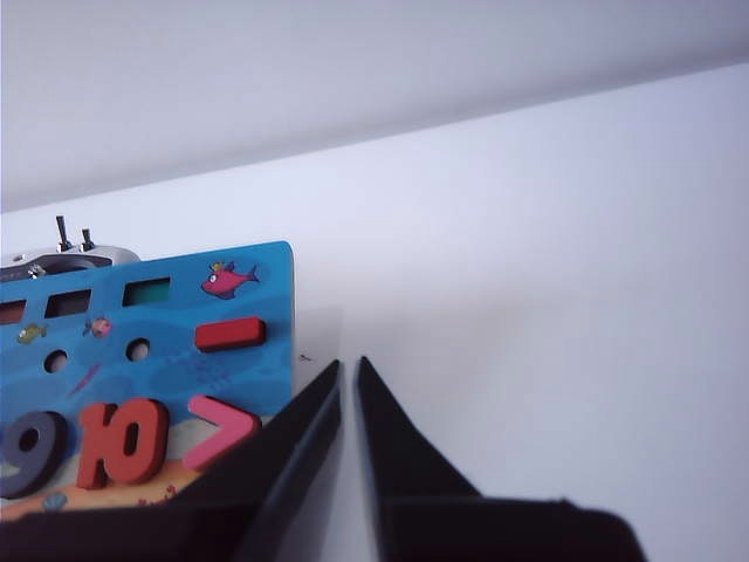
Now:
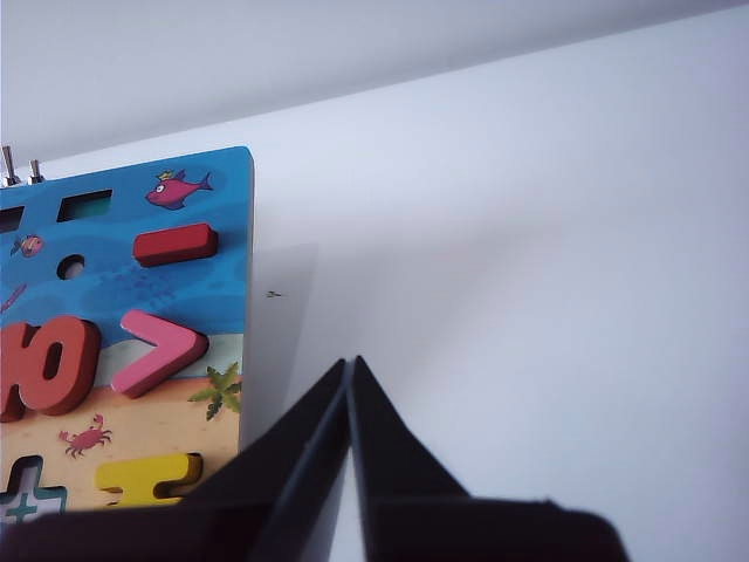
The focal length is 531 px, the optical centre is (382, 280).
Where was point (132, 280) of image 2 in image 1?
[194, 364]
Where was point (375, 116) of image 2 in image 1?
[386, 175]
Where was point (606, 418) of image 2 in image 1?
[591, 489]
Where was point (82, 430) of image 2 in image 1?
[158, 498]
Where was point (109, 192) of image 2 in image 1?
[167, 279]
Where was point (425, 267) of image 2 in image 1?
[436, 337]
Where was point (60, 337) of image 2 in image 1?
[136, 418]
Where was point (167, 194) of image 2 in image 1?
[220, 285]
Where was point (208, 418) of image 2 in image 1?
hidden
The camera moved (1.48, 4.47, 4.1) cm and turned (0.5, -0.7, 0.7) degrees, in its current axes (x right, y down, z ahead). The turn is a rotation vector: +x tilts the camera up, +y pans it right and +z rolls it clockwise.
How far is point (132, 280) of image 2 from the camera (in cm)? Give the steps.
Same point in image 1: (194, 364)
Lens distortion: small
Without the rotation = (194, 364) rotated by (-0.5, 0.7, -0.7) degrees = (202, 371)
Disparity in y = 371 − 280 = 91 px
Pixels from centre = 371 − 280 = 91 px
Depth = (focal length × move down − pixels from centre × move ahead) / disparity = (531 × 4.47 − 91 × 4.1) / 91 = (2373.57 − 373.1) / 91 = 2000.47 / 91 = 22.0 cm
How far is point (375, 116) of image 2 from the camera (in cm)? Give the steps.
Same point in image 1: (386, 175)
Lens distortion: small
Without the rotation = (386, 175) rotated by (-0.5, 0.7, -0.7) degrees = (391, 180)
Disparity in y = 180 − 116 = 64 px
Pixels from centre = 180 − 280 = -100 px
Depth = (focal length × move down − pixels from centre × move ahead) / disparity = (531 × 4.47 − (-100) × 4.1) / 64 = (2373.57 − (-410)) / 64 = 2783.57 / 64 = 43.5 cm
